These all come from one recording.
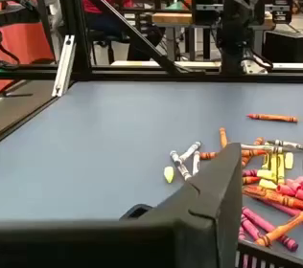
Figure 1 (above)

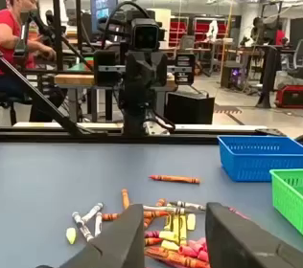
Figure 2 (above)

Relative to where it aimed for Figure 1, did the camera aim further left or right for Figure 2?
right
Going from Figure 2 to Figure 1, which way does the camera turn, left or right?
left
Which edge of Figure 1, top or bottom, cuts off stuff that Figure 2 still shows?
top
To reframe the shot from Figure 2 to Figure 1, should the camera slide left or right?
left
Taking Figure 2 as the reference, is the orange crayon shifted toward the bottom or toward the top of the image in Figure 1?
toward the top
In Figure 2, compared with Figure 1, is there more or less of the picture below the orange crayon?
less
